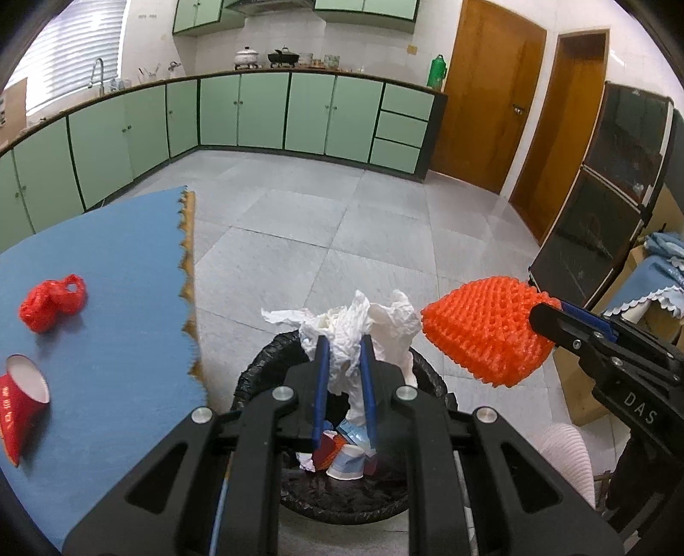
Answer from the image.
From the viewpoint of this photo, the point at (396,388) is 7 centimeters away.
Taking depth into account, the point at (460,115) and the point at (181,231) are 251 centimeters apart.
The actual distance between the point at (340,173) and the point at (470,228) is close to 98 centimeters.
The estimated distance from the point at (143,360) to the point at (396,388) is 17 centimeters.
